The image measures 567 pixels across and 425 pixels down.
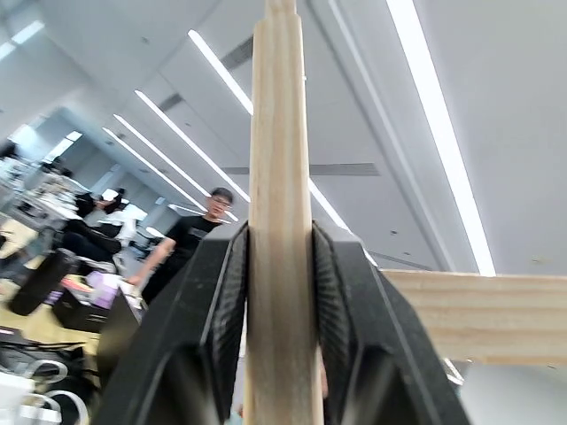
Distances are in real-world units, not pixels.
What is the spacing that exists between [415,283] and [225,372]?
0.259 ft

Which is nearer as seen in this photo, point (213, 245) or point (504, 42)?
point (213, 245)

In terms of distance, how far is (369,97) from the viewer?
2.042 m

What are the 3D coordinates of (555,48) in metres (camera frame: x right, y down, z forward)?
(1.346, -0.844, 1.278)

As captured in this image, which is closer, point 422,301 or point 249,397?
point 249,397

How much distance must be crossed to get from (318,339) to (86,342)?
3.732ft

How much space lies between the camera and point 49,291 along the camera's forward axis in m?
0.865

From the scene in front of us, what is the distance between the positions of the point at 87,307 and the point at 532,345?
1187 millimetres

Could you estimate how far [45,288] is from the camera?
2.794ft

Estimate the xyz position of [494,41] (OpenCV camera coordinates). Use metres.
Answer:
(1.127, -0.944, 1.404)

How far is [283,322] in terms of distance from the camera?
8.2cm

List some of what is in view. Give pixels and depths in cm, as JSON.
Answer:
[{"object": "crossbar", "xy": [478, 317], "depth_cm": 10.4}, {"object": "loose leg", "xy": [281, 133], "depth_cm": 10.6}]

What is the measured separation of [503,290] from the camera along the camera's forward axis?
0.107m

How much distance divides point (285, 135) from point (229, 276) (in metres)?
0.062

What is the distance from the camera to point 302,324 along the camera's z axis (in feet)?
0.268

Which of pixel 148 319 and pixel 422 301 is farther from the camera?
pixel 422 301

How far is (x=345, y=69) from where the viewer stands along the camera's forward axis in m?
1.945

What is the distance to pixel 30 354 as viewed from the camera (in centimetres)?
66.2
